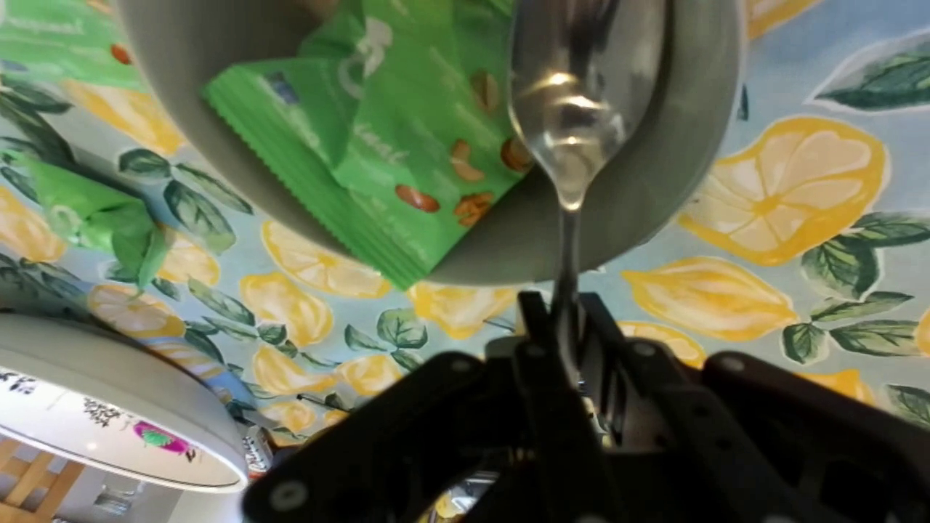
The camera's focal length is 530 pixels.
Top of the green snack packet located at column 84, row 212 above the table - 4 cm
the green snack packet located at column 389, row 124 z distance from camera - 15 cm
